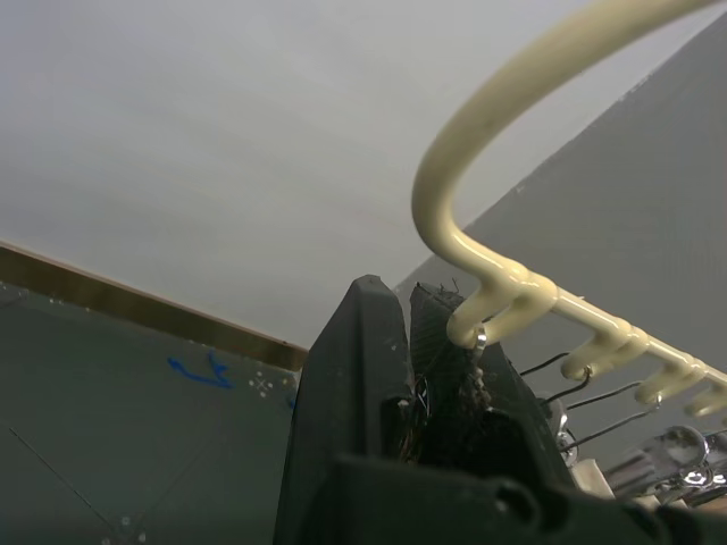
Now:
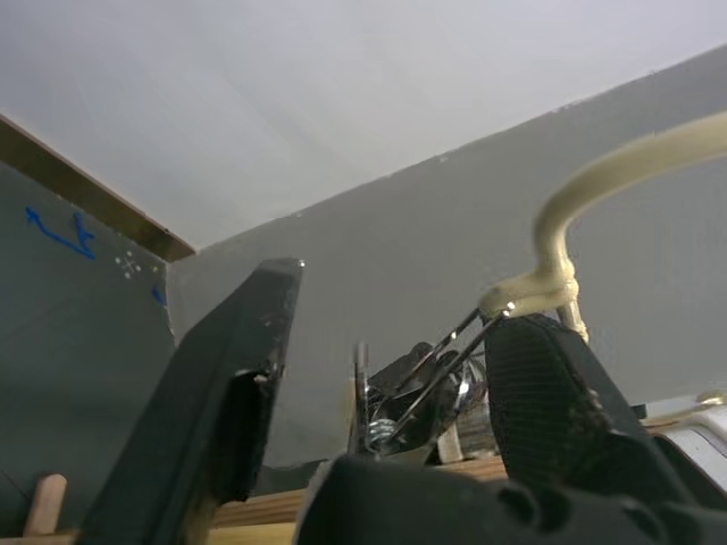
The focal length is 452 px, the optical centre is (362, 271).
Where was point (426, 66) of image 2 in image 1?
hidden
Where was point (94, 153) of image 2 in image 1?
[209, 295]
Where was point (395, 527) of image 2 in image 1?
on the gripper
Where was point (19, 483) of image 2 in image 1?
out of view
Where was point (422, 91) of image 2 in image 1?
hidden
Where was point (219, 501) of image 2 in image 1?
on the gripper
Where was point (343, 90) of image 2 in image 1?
[400, 163]
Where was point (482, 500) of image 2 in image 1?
on the gripper
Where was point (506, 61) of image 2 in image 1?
hidden
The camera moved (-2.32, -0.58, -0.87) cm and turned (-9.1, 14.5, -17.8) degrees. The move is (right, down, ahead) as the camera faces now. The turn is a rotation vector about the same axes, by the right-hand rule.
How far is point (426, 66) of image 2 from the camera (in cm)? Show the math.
Match in image 1: hidden, so can't triangulate
Estimated depth ~ 76.9 cm
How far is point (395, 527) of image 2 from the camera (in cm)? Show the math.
Match in image 1: it moves with the camera, so can't triangulate
Estimated depth ~ 4.7 cm
